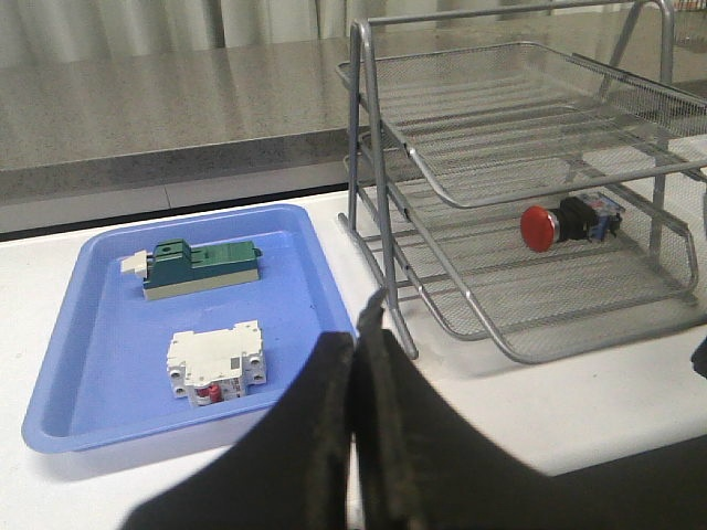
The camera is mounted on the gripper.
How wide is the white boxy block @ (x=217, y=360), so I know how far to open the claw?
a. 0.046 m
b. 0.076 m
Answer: b.
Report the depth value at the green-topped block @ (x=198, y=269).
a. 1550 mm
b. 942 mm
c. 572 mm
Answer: c.
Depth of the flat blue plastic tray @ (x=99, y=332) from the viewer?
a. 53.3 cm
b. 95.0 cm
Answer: a.
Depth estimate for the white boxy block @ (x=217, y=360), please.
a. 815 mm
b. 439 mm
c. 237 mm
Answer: b.
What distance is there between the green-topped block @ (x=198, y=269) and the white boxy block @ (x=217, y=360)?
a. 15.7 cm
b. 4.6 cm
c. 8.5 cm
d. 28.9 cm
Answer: a.
